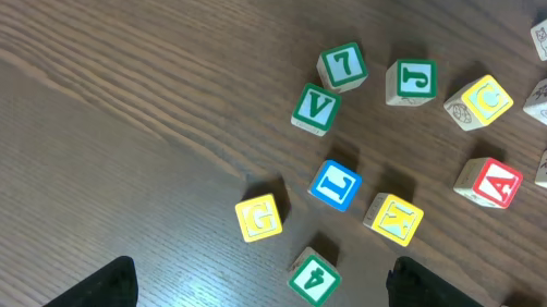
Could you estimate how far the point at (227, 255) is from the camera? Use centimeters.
I'd estimate 29.7 cm.

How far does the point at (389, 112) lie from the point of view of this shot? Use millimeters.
It's 305 mm away.

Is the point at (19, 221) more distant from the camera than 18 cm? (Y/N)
Y

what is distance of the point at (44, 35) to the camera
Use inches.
About 12.4 in.

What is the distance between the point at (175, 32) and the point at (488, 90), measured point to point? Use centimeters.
26.2 cm or so.

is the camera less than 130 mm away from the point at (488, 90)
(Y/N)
N

